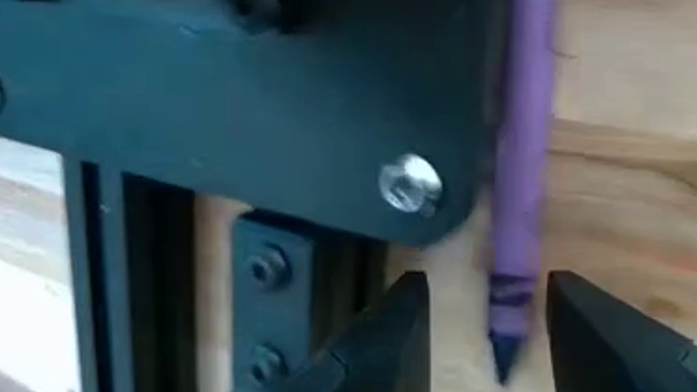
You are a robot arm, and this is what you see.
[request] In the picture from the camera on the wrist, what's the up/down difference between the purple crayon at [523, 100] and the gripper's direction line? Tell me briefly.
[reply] It's 36 millimeters up.
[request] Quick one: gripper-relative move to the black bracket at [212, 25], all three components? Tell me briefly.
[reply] About 47 millimeters to the left, 48 millimeters up and 7 millimeters forward.
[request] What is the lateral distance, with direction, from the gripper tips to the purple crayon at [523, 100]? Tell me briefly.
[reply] That's 4 millimeters to the right.
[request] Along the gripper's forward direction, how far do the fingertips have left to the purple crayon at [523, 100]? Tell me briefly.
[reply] Around 6 millimeters forward.
